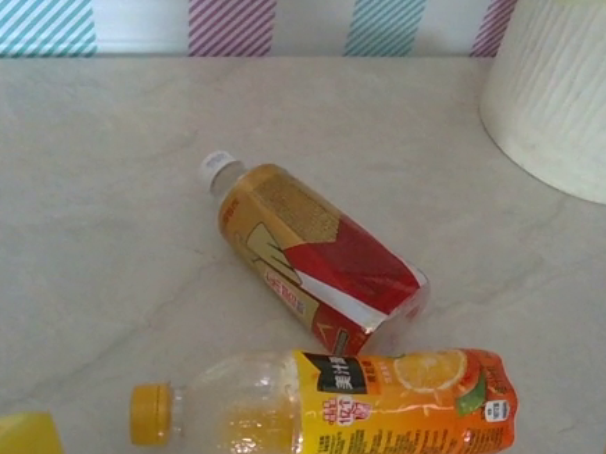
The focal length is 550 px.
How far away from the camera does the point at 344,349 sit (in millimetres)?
325

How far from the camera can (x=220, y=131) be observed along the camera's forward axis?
0.49 m

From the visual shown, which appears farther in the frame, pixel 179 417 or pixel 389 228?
pixel 389 228

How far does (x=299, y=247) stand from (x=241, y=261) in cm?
7.5

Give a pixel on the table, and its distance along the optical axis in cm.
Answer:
(31, 247), 37.4 cm

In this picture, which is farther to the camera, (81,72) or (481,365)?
(81,72)

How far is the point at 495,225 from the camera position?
18.42 inches

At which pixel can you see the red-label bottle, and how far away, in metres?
(316,254), 0.331 metres

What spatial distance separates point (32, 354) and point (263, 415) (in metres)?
0.15

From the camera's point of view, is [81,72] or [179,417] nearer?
[179,417]

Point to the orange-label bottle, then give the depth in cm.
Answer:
(373, 408), 27.5 cm

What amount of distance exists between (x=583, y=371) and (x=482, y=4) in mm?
446

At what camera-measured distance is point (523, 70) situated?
49.5cm

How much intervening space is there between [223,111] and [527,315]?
31.7 cm

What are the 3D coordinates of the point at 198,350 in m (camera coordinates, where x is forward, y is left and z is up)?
(0.343, 0.065, -0.077)

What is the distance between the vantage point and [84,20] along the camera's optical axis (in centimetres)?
51.2

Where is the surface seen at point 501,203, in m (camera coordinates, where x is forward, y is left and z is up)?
(0.490, -0.181, 0.022)

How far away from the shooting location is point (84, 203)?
408 mm

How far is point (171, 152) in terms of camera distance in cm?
46.0

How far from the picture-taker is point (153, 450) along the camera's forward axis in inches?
11.76
